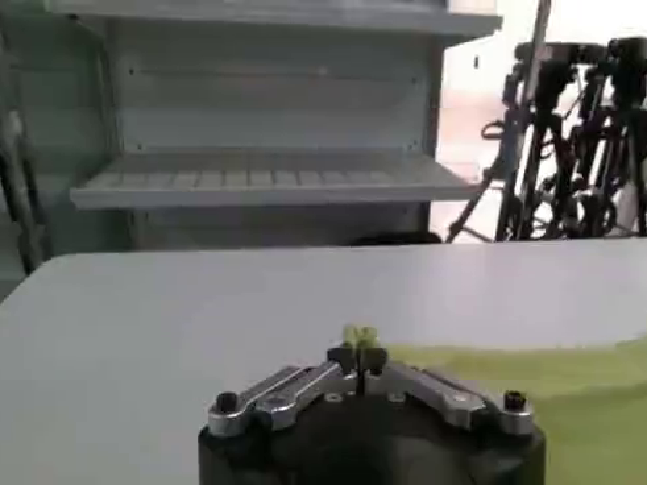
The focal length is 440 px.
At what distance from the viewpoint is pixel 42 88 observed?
2.718 ft

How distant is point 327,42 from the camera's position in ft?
3.943

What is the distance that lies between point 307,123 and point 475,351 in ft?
3.481

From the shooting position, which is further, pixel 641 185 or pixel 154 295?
pixel 641 185

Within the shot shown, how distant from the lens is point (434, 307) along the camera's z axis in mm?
397

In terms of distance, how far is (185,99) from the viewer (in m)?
1.198

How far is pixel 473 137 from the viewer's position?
4.503ft

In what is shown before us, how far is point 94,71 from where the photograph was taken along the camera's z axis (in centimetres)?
108.7

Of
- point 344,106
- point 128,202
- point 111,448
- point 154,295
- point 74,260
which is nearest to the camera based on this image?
point 111,448

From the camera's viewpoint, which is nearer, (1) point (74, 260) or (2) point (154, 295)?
(2) point (154, 295)

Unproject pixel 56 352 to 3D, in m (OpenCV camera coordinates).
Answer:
(-0.200, 0.082, 0.325)

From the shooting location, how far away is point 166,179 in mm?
999

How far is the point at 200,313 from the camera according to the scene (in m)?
0.379

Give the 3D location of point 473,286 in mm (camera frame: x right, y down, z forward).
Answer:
(152, 45, 438)

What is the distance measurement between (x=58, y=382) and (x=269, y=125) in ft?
3.466

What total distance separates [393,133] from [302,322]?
105.7cm

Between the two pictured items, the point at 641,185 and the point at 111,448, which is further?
the point at 641,185

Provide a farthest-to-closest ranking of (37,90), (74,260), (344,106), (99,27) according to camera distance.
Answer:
(344,106) > (99,27) > (37,90) > (74,260)

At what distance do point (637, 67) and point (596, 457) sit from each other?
1.330 meters

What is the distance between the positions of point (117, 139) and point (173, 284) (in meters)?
0.931

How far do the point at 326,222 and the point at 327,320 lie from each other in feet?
3.275

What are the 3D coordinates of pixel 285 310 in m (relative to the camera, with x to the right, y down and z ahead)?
(-0.034, 0.060, 0.387)

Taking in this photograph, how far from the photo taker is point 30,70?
0.787m
